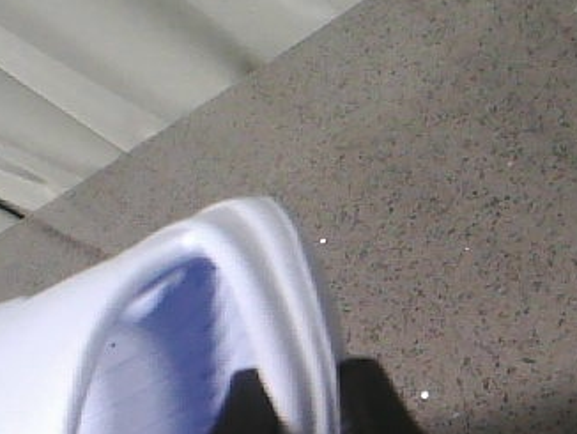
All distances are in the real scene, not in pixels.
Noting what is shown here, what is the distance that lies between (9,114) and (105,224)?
15.3 cm

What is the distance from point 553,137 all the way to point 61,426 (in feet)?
1.174

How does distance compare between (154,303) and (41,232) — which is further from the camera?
(41,232)

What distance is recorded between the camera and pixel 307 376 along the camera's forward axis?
10.5cm

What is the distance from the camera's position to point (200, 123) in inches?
31.58

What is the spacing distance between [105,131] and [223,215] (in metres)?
0.782

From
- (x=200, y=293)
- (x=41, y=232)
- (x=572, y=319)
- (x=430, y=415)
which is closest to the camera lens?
(x=200, y=293)

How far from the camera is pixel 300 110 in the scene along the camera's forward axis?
66.8 cm

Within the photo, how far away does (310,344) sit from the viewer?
0.109 metres

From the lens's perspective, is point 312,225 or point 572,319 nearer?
point 572,319

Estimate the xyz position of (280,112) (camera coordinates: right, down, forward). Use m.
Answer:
(-0.006, -0.084, 0.692)

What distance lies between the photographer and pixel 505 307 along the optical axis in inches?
16.29

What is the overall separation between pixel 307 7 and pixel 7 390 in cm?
58.9

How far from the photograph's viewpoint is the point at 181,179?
77.3 centimetres

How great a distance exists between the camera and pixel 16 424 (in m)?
0.147

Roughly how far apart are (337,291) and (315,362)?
0.414m

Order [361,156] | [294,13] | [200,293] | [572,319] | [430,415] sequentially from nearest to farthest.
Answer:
[200,293] < [572,319] < [430,415] < [361,156] < [294,13]

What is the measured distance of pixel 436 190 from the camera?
49.5cm

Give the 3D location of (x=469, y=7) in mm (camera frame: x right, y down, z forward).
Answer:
(118, -136, 560)

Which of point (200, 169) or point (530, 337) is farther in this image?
point (200, 169)

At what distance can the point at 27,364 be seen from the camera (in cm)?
15.5

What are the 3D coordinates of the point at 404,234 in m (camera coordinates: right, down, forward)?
(0.067, 0.010, 0.496)

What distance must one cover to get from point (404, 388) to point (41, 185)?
0.666 m
